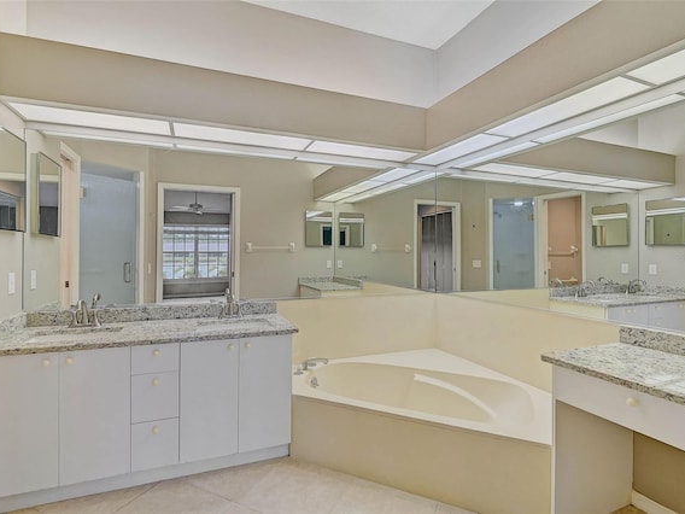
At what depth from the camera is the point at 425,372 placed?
296 cm

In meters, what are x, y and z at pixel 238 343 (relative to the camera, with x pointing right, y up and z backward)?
(-0.65, -0.53, -2.22)

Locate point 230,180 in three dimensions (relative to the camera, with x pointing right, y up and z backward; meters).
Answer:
(-0.89, 0.61, -2.87)

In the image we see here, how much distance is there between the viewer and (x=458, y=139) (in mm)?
2648

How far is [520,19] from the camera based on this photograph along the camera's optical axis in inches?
104

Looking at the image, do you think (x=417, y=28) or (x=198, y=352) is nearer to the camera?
(x=198, y=352)

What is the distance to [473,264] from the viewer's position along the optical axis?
11.5ft

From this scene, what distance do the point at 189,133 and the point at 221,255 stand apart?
3.03ft

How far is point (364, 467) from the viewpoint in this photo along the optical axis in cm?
221

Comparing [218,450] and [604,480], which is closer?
[604,480]

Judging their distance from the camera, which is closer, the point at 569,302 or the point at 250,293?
the point at 569,302

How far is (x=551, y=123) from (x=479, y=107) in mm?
457

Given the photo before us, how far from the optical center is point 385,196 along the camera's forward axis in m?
3.59

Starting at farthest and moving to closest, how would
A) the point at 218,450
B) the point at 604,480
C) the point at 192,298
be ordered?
the point at 192,298 → the point at 218,450 → the point at 604,480

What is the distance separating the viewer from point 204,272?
277 cm

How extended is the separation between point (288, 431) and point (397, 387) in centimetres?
106

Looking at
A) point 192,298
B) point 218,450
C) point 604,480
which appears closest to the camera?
point 604,480

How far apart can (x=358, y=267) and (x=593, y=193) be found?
1.85 meters

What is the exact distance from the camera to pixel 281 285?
2980 mm

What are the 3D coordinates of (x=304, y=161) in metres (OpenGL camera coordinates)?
(-0.33, 0.82, -3.08)

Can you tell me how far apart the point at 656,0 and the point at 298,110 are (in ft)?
6.23

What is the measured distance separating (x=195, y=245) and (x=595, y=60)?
2.68m

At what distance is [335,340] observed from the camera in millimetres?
3140
